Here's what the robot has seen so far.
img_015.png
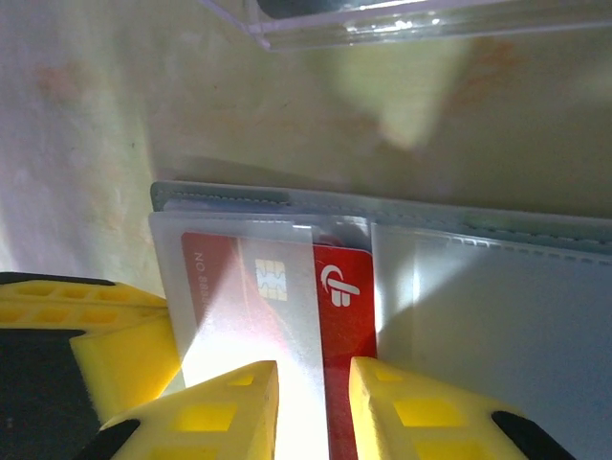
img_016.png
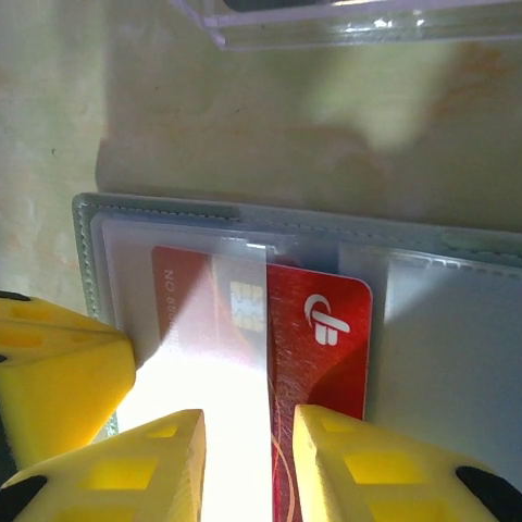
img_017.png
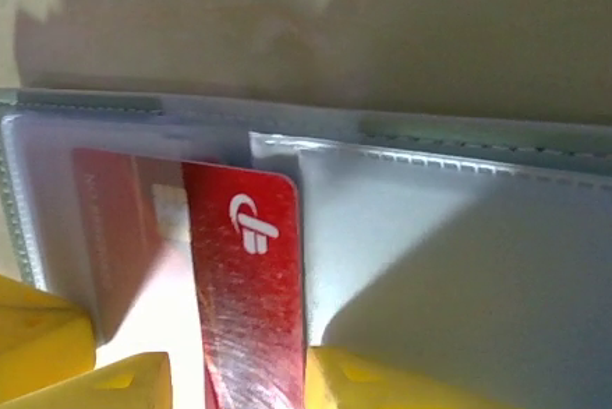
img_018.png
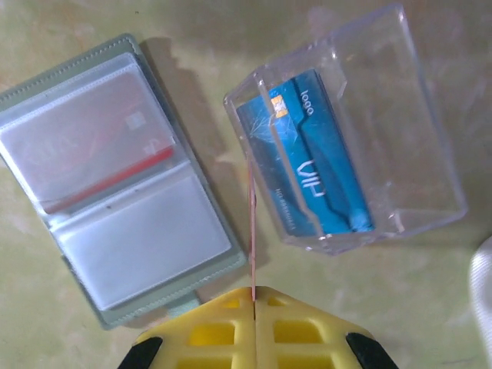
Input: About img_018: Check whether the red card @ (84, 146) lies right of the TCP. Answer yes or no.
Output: no
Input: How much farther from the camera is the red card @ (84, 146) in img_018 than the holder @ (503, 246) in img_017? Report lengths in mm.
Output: 104 mm
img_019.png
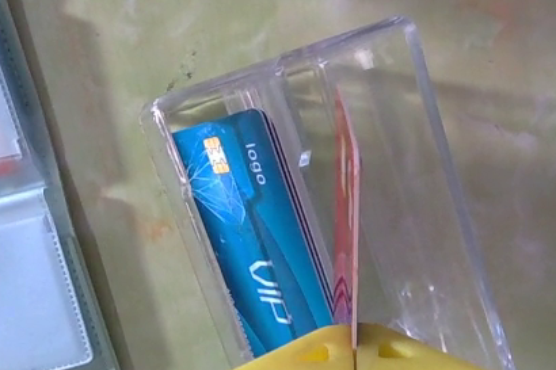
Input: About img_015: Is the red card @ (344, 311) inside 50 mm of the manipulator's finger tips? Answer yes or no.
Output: yes
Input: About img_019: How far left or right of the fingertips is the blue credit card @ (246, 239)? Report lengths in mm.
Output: 29 mm to the left
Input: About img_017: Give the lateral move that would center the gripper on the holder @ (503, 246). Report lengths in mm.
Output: 35 mm to the right
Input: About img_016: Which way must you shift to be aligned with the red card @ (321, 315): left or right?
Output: right
